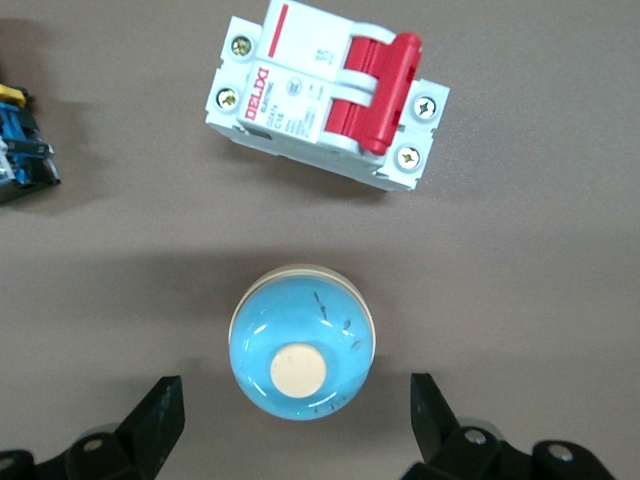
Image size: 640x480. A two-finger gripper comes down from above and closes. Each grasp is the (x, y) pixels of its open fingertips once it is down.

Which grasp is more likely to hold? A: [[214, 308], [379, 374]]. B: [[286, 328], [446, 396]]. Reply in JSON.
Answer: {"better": "A", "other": "finger_hits_object"}

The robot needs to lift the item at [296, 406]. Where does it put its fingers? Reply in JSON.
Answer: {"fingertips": [[206, 324], [401, 339]]}

